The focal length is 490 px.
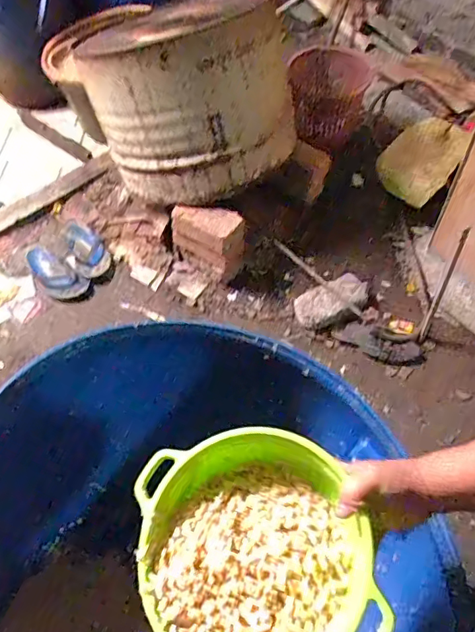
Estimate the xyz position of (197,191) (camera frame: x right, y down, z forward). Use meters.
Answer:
(-0.115, -0.361, 1.410)

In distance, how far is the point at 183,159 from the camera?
133.0 centimetres

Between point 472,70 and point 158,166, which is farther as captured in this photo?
point 472,70

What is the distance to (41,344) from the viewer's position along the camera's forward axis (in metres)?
1.441

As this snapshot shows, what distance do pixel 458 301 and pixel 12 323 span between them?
132.1 cm

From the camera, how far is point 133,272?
1.588m

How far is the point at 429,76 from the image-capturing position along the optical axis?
1905 mm

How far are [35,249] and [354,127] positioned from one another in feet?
4.525

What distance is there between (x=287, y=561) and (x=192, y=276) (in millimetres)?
1150

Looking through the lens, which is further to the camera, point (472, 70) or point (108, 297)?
point (472, 70)

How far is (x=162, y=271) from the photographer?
5.165ft

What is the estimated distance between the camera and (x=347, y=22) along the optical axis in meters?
2.166

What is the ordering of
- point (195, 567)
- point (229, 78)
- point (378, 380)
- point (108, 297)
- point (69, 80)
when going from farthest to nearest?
point (69, 80)
point (108, 297)
point (378, 380)
point (229, 78)
point (195, 567)

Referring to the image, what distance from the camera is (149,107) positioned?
1.235m

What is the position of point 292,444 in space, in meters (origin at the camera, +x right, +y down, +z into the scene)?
(0.054, 0.126, 0.487)

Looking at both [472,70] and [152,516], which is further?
[472,70]

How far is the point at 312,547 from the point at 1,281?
1380 mm

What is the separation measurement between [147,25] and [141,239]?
0.642m

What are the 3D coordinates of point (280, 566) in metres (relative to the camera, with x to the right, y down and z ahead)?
(0.041, 0.237, 0.472)

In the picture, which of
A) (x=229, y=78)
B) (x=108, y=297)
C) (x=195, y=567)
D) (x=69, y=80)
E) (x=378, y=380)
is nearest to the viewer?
(x=195, y=567)

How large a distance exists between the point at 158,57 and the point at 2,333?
886 millimetres

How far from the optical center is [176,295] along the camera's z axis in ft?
4.999

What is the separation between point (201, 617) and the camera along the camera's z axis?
449mm
